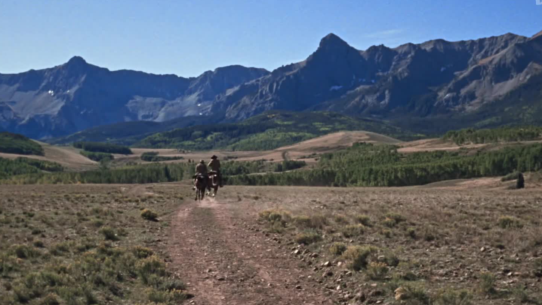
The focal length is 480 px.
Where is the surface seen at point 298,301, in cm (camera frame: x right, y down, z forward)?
(75, 403, 1287)

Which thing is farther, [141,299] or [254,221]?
[254,221]

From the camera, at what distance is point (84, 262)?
52.1 feet

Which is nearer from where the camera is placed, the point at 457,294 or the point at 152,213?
the point at 457,294

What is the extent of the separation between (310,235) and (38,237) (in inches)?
475

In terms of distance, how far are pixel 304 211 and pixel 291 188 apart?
4178 centimetres

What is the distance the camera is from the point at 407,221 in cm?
2351

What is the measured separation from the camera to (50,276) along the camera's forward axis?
13.9 meters

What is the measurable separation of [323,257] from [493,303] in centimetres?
648

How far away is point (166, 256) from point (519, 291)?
11.8 meters

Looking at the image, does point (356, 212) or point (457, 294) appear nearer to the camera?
point (457, 294)

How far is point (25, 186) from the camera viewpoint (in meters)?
67.7

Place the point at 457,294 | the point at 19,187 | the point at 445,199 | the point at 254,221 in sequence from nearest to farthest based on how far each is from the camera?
the point at 457,294
the point at 254,221
the point at 445,199
the point at 19,187

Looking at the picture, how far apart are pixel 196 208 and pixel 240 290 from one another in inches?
789

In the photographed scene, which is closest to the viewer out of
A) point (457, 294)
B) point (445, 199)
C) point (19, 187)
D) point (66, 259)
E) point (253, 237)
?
point (457, 294)

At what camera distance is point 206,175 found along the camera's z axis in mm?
38339

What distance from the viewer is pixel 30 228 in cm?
2332

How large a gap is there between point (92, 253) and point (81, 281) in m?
3.71

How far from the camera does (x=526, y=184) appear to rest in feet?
253

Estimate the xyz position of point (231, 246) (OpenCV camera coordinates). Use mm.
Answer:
(-1611, 3887, 19574)

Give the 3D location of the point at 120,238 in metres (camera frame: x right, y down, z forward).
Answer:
(-6.91, 3.98, 21.80)

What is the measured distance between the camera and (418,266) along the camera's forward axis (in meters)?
15.1

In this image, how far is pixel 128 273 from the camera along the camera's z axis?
15402 mm
